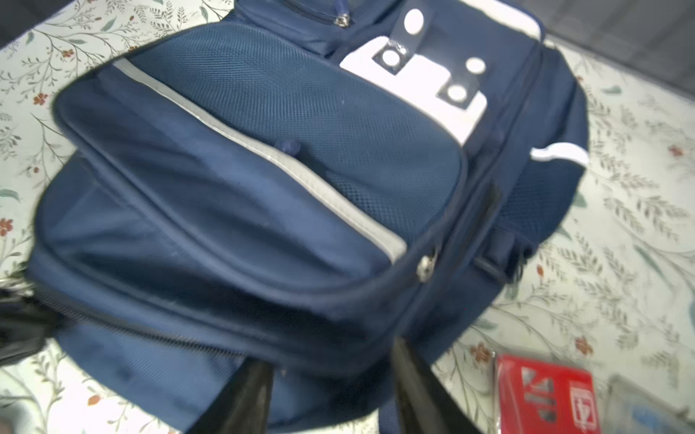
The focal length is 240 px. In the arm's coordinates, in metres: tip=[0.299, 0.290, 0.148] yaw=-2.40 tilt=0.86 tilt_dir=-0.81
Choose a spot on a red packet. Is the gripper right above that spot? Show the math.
Red packet: at (546, 403)
Where the gripper would land: (335, 332)
Gap right in the image ≈ 0.167 m
Gap up in the image ≈ -0.047 m
Image right, in the arm's axes = (cos(yaw), sin(yaw)) = (cos(-2.40), sin(-2.40)) = (-0.737, -0.675)
Image up, in the arm's axes = (-sin(yaw), cos(yaw)) = (0.675, -0.737)
Move = gap right * image right + gap up * image up = 0.167 * (-0.737, -0.675) + (-0.047) * (0.675, -0.737) = (-0.155, -0.078) m
Target = tip + move = (0.299, 0.290) + (-0.155, -0.078) = (0.144, 0.212) m
Distance to move = sqrt((-0.155)^2 + (-0.078)^2) = 0.174 m
Lined up (within 0.02 m)? 0.174 >= 0.02, so no
